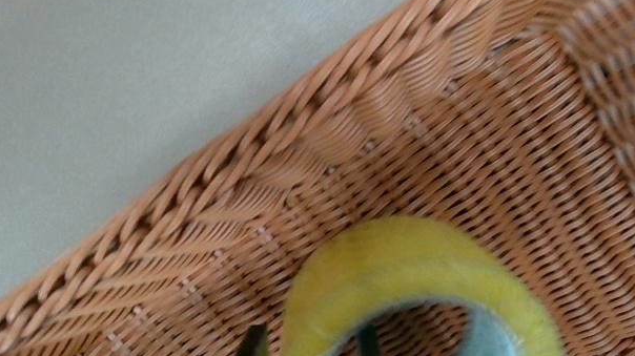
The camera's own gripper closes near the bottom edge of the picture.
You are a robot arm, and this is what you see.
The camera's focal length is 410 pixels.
From the hand's current position, the tape near x=418, y=296 is to the right.
The camera sees the tape near x=418, y=296 at a depth of 139 millimetres.
In the tool frame, the up-or-down offset from the tool line to the tape near x=418, y=296 is 29 millimetres up.
